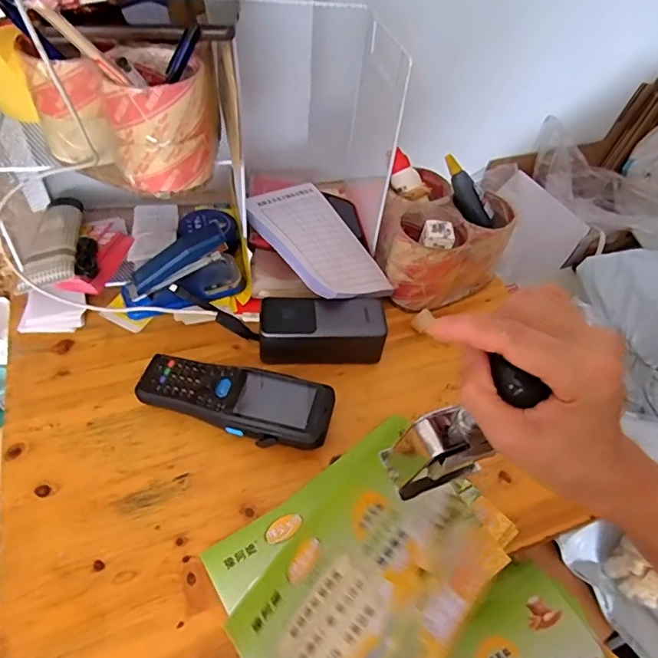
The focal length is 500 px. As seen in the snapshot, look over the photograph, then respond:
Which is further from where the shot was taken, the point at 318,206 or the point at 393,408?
the point at 318,206

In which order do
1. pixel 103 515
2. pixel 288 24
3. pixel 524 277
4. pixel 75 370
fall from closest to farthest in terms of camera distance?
pixel 103 515 → pixel 75 370 → pixel 288 24 → pixel 524 277

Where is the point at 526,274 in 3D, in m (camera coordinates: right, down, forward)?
(0.470, -0.129, 1.182)

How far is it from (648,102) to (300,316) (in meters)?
1.258

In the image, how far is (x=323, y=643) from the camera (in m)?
0.318

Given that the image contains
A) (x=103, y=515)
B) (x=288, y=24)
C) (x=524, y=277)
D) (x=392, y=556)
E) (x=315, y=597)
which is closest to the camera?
(x=315, y=597)

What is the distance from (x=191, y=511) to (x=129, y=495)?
0.054 m

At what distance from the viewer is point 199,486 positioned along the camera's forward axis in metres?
0.429

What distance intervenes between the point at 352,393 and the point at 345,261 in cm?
15.2

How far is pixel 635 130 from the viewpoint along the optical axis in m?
1.291

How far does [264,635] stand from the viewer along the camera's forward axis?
0.941 ft

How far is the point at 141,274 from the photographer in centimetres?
52.8

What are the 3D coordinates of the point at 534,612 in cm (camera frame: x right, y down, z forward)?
(17.8, 24.6, 43.1)

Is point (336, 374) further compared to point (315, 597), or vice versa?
point (336, 374)

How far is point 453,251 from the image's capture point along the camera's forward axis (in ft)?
1.717

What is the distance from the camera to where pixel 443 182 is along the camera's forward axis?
0.611 m

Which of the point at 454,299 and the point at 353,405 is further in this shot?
the point at 454,299

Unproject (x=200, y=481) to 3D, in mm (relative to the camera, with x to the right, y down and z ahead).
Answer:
(-112, 133, 432)

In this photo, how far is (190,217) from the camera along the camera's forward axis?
23.87 inches

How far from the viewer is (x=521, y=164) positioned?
1.246 metres

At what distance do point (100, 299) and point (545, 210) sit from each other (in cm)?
100.3

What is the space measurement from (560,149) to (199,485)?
115.0 cm

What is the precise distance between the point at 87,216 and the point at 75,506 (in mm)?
386
